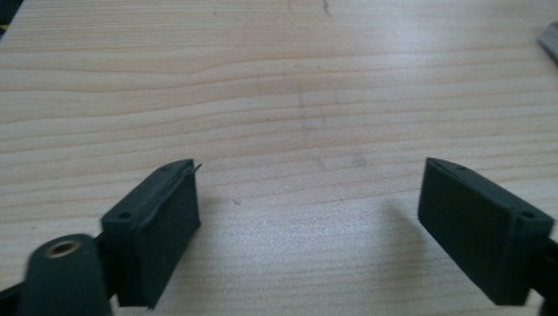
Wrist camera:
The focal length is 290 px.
* **estimated 3D distance, the spot at 417,15 to the spot at 99,144:** 7.1 inches
* **the spot at 516,184 compared to the spot at 488,186, nearer:** the spot at 488,186
* **camera depth of the spot at 344,196:** 4.5 inches
* **the spot at 417,15 depth:** 6.5 inches
* **distance camera to the spot at 528,124:** 5.2 inches
* **viewer distance to the spot at 132,99:** 5.2 inches
* **the spot at 99,144 depth (from camera):** 4.8 inches
* **estimated 3D distance, the spot at 516,184 to the spot at 528,124:** 1.4 inches
